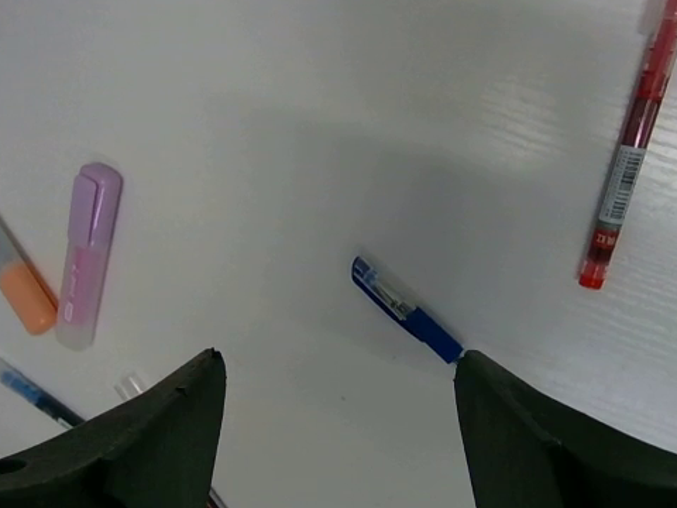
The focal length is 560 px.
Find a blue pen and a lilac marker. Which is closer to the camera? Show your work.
Blue pen: at (378, 285), depth ~ 26.5 cm
Lilac marker: at (93, 203), depth ~ 30.0 cm
Compare the depths: 26.5 < 30.0
Closer to the camera: blue pen
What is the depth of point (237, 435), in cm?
32.7
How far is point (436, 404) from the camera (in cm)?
27.5
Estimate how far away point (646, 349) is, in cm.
23.2
